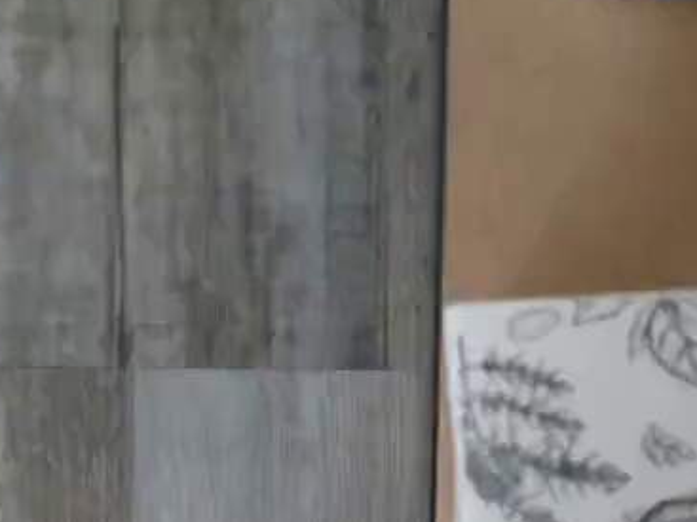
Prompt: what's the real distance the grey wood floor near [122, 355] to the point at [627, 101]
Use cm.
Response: The distance is about 18.1 centimeters.

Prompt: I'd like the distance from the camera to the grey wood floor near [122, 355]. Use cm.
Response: Roughly 37.7 centimeters from the viewpoint.

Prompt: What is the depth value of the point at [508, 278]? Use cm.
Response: The camera is 29.8 centimeters from the point at [508, 278].

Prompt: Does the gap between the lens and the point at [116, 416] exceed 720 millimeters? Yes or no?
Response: No

